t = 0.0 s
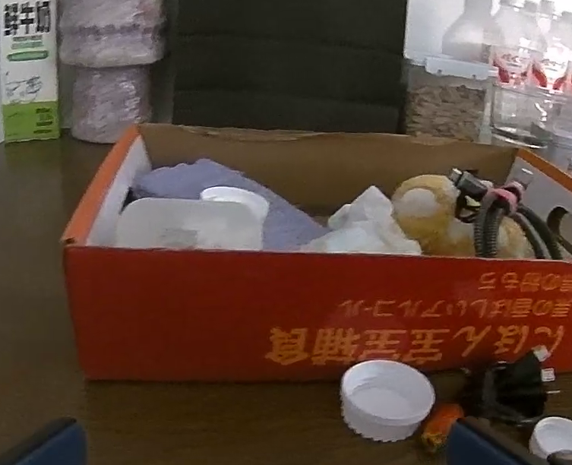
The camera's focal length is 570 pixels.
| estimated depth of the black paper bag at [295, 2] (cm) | 58.8 |
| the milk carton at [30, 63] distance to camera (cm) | 61.6 |
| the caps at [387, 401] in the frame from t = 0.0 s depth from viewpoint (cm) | 23.5 |
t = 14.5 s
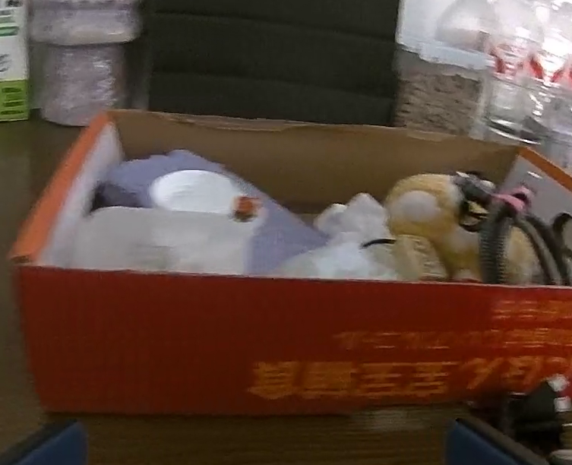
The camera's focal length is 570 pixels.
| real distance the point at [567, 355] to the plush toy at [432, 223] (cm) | 12.1 |
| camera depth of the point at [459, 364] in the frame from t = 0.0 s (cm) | 26.7 |
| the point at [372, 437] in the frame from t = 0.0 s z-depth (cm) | 23.0 |
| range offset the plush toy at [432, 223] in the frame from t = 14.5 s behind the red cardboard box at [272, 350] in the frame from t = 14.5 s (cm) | 12.3 |
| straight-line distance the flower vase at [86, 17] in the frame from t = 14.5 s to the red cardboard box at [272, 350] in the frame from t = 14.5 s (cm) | 46.9 |
